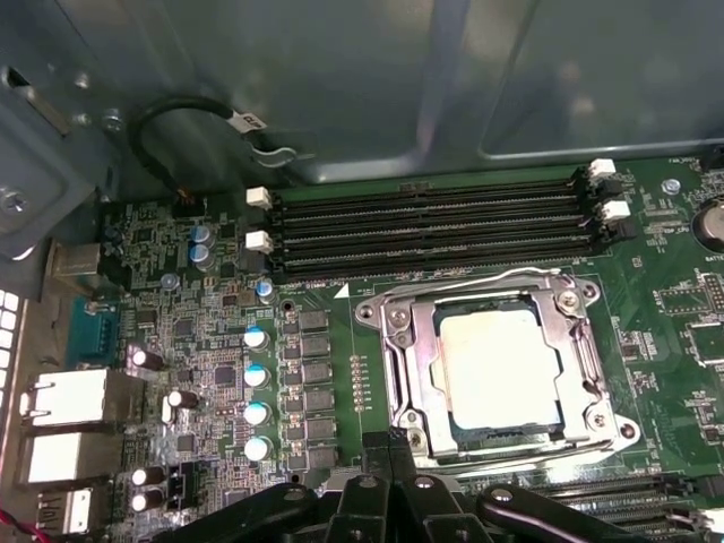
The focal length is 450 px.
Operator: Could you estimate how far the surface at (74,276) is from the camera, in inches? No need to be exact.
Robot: 7in from the camera.
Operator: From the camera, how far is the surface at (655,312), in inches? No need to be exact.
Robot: It's about 7in away.
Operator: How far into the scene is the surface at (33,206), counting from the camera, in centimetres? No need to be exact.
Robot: Roughly 13cm from the viewpoint.
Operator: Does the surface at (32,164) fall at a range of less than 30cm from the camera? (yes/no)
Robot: Yes.
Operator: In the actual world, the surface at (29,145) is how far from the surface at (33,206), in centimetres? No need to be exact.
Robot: Estimated: 2cm.
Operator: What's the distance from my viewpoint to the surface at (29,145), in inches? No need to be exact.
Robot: 5in, roughly.
